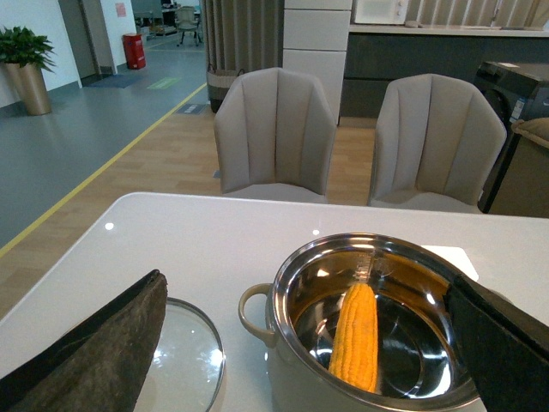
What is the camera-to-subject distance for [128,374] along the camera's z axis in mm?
79

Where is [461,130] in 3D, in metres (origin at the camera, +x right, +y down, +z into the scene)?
(0.724, -0.314, 1.314)

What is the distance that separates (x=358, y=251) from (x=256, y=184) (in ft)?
3.579

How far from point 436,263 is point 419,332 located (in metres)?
0.089

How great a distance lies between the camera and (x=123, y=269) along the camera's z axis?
0.624m

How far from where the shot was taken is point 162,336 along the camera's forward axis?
490 mm

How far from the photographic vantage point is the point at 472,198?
138.2cm

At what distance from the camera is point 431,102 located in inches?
51.87

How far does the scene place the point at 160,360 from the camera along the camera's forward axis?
1.500 feet

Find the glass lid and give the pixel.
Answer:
[184, 355]

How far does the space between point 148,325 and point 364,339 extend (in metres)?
0.343

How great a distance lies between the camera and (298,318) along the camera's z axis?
0.427 meters

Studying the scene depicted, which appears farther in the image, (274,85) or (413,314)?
(274,85)

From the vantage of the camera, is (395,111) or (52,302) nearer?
(52,302)

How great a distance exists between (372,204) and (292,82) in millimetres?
579

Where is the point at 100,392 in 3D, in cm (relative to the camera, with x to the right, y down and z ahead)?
(-3.5, 3.7, 6.9)

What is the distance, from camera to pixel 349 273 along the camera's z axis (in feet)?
1.516

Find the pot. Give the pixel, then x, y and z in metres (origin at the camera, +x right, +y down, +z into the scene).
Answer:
(283, 378), at (0.010, 0.169, 0.346)

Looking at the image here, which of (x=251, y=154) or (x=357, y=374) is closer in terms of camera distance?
(x=357, y=374)
